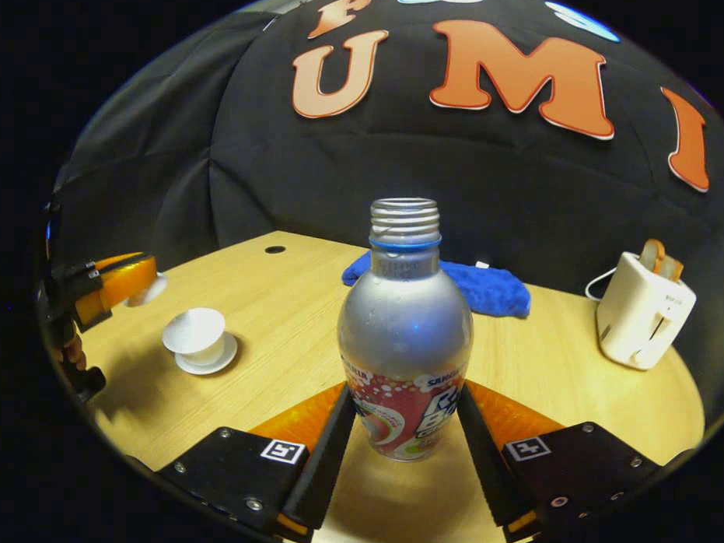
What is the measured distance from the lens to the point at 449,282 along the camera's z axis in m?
0.096

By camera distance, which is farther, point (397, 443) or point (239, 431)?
point (397, 443)

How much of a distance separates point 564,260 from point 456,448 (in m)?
0.467

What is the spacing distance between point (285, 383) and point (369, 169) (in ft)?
1.680

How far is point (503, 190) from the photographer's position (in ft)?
1.323

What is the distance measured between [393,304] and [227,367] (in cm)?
27.8

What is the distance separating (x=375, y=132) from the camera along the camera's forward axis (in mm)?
481

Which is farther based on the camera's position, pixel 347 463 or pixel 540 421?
pixel 347 463

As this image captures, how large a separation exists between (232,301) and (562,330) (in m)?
0.593

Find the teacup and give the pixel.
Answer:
[196,338]

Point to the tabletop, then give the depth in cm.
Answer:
[275,332], 33.6 cm

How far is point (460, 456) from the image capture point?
14.6 centimetres

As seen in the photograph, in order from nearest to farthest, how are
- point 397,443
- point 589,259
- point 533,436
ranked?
point 533,436, point 397,443, point 589,259

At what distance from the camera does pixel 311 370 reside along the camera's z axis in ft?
0.864

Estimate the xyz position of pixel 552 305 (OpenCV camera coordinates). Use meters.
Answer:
(0.374, 0.076, 0.387)

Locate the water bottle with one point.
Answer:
(404, 345)

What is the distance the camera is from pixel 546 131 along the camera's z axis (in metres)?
0.288

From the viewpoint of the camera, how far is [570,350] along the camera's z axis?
262 mm

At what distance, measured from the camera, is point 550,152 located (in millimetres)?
307

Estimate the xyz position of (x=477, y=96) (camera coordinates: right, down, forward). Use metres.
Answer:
(0.196, -0.382, 0.322)
